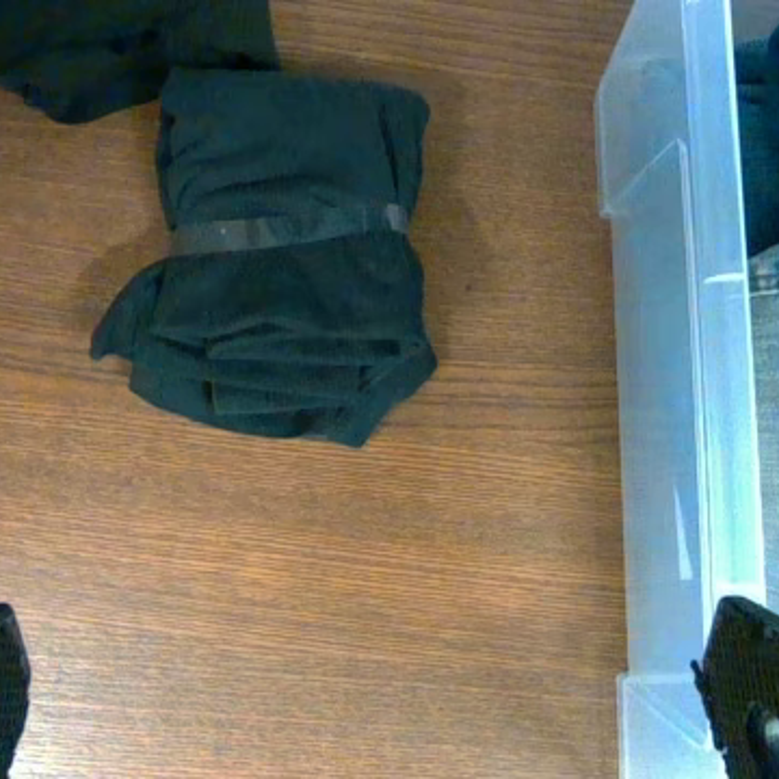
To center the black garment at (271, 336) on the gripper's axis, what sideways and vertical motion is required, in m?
You'd move 0.040m left and 0.032m down.
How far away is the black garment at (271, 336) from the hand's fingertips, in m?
I'd put it at 0.199m.
